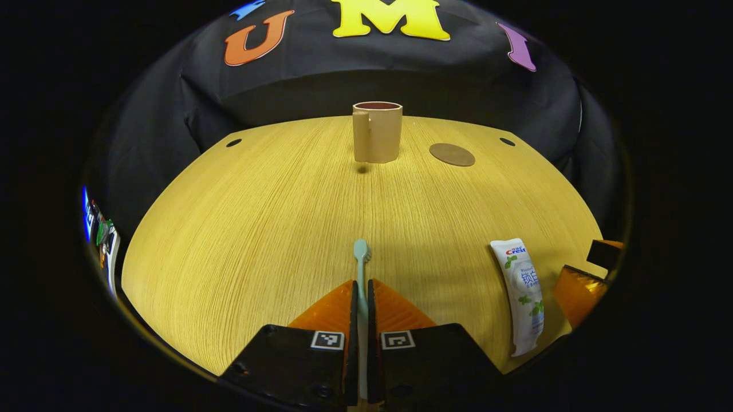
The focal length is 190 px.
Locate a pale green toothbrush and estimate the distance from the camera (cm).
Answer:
(361, 259), 15.6 cm

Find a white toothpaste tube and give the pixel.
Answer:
(523, 294)

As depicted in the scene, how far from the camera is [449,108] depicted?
0.429m

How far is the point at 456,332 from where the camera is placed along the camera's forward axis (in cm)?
6.0

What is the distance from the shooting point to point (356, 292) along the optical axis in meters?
0.121

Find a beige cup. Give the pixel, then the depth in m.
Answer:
(377,131), 0.238 m

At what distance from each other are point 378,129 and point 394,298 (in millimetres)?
235

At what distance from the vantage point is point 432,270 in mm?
152

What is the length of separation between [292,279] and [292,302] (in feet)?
0.083

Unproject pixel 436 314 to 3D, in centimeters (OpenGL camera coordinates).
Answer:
(6.0, -9.9, -12.2)

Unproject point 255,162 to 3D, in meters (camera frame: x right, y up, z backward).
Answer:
(-0.215, 0.106, -0.301)

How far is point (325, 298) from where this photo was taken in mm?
111

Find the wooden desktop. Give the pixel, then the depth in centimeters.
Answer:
[275,217], 20.2 centimeters

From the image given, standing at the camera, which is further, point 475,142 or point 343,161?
point 475,142

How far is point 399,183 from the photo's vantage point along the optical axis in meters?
0.240

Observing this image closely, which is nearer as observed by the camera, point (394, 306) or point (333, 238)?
point (394, 306)

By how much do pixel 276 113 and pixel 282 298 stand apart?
58.0cm

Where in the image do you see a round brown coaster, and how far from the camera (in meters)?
[452,155], 0.293 meters

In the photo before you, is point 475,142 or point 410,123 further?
point 410,123

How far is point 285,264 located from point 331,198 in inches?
4.17

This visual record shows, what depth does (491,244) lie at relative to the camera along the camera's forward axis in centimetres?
15.4

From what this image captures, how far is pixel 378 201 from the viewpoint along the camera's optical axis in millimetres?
218
